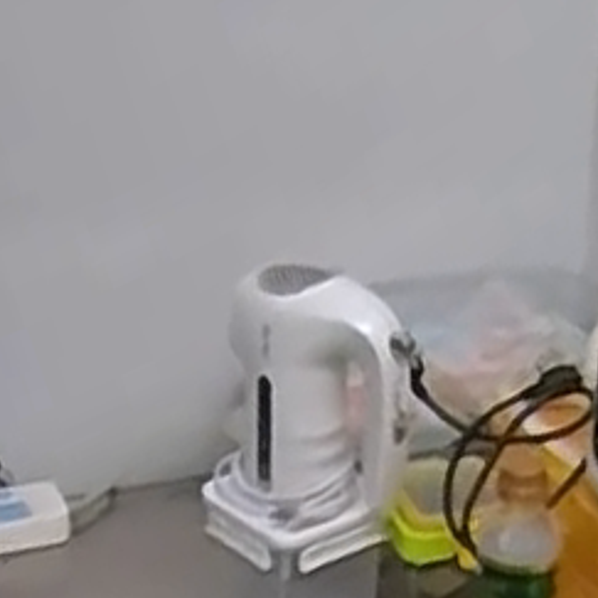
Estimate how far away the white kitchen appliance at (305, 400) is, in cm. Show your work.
Opposite edges: (337, 271), (288, 571)
Real size ~ 22.9 cm
Apparent size = sqrt((337 - 288)**2 + (571 - 271)**2) = 304 px
Focal length ~ 1510 px
Depth = focal length * real size / apparent size = 1510 * 22.9 / 304 = 113.7 cm
